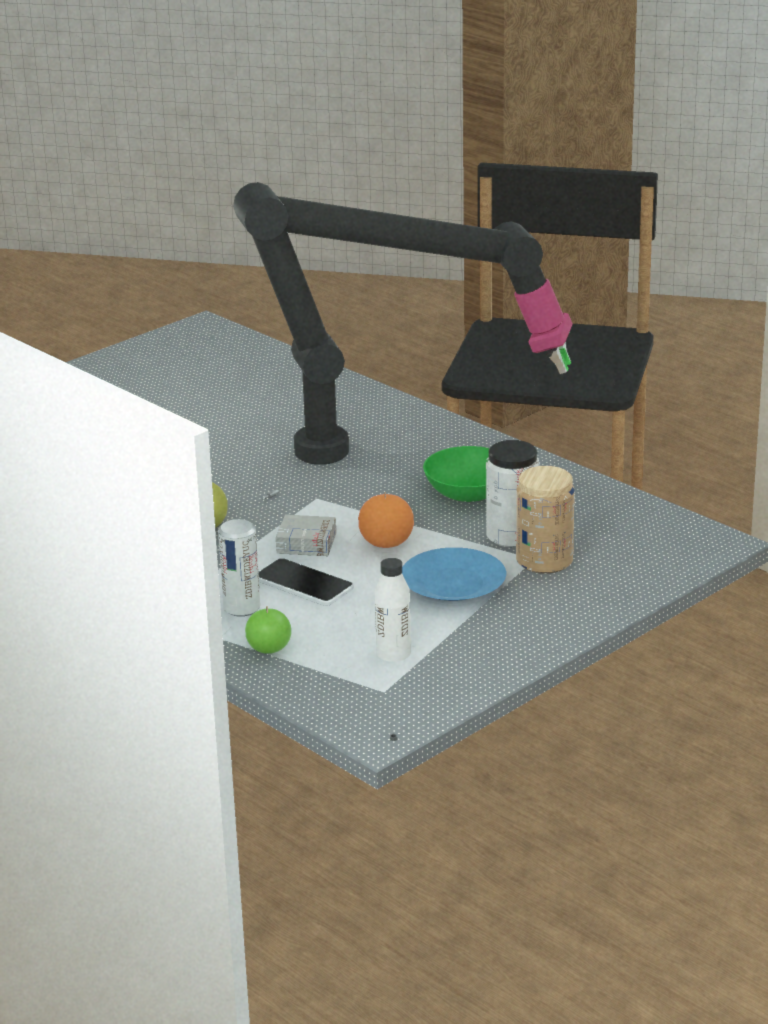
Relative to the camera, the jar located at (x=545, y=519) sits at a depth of 3.06 m.
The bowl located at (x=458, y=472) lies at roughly 3.38 m from the camera.
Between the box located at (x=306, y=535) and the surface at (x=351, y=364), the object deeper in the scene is the surface at (x=351, y=364).
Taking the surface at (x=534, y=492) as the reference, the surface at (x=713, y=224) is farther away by 3.24 m.
